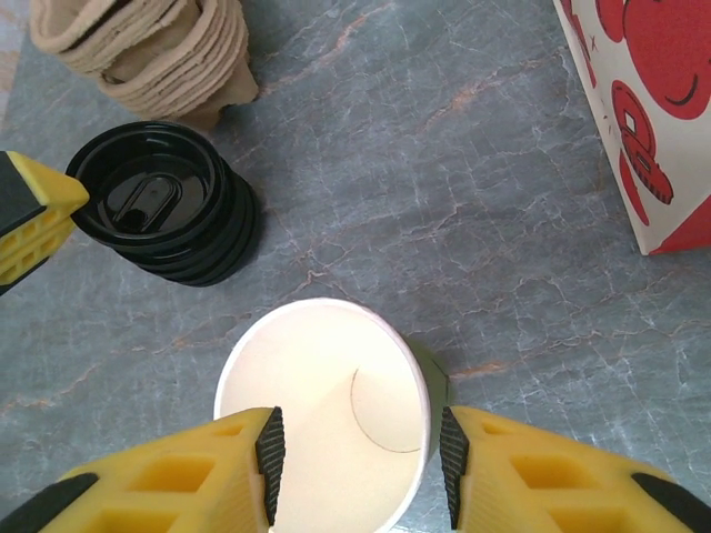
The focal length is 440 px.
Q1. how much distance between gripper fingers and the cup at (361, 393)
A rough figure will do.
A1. 17 cm.

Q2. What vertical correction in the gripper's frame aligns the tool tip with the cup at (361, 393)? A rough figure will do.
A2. Down: 11 cm.

